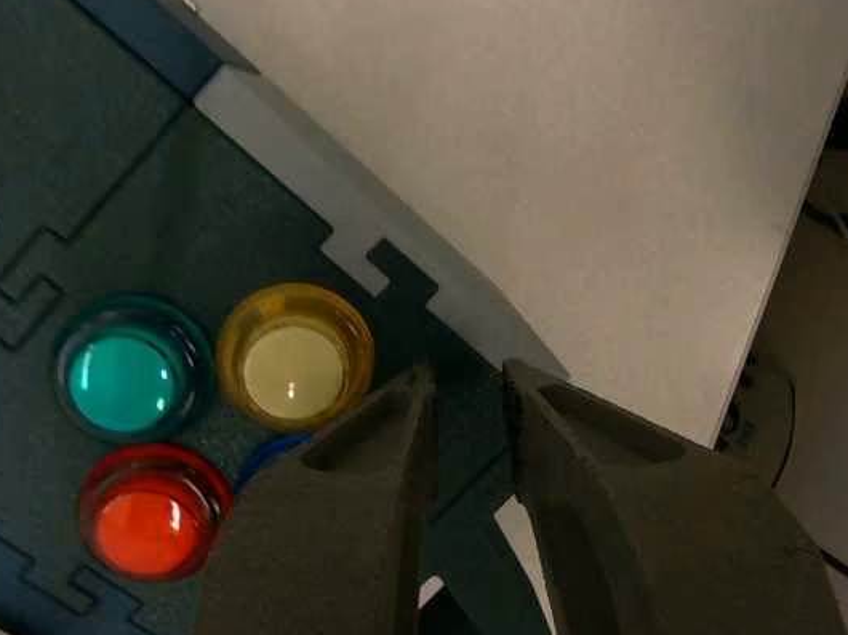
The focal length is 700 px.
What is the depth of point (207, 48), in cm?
13.5
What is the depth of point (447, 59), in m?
0.218
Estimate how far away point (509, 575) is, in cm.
17.0
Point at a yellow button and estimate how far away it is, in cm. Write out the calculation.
Location: (293, 375)
Endpoints: (218, 356), (373, 356)
Apparent size = 373 − 218 = 155 px
Physical size ≈ 3.2 cm
Depth = focal length × physical size ÷ apparent size = 700 × 3.2 ÷ 155 = 14.5 cm
